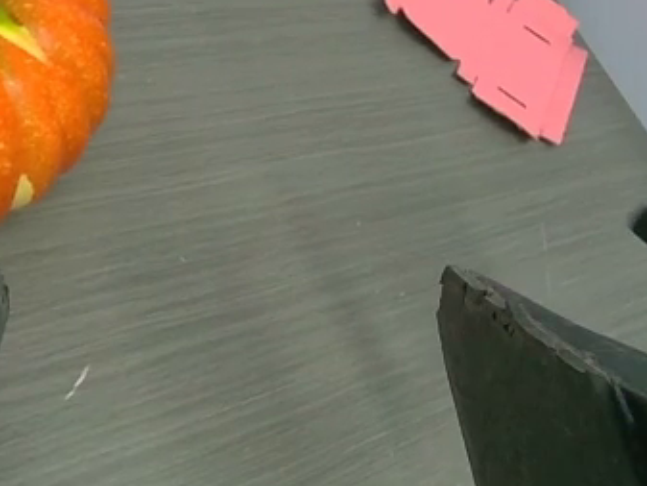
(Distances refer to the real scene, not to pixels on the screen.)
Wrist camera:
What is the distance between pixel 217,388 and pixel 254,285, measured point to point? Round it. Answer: 0.08 meters
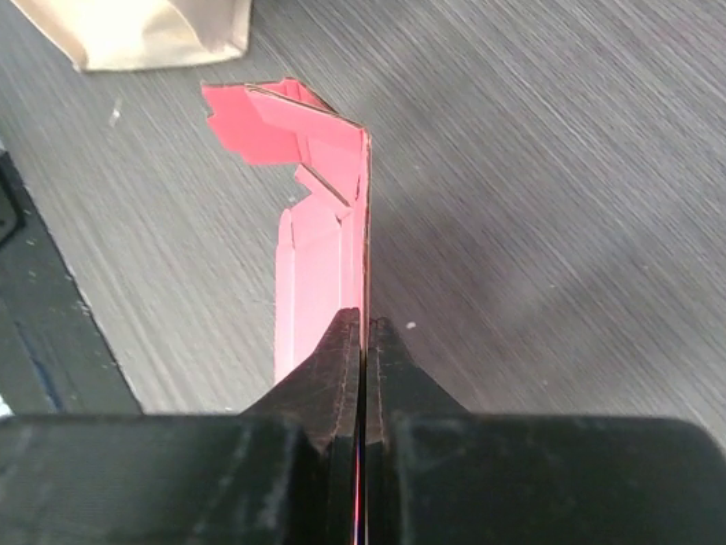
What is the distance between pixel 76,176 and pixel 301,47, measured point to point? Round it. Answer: 0.20 meters
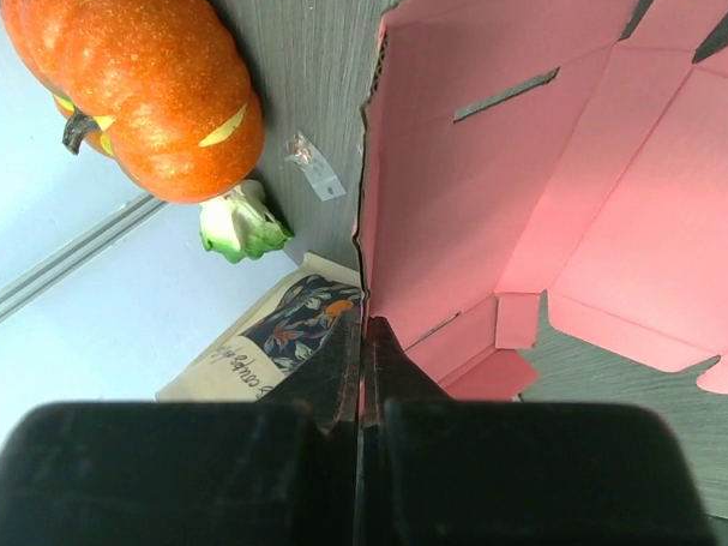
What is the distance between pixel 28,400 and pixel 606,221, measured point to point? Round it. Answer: 0.83 meters
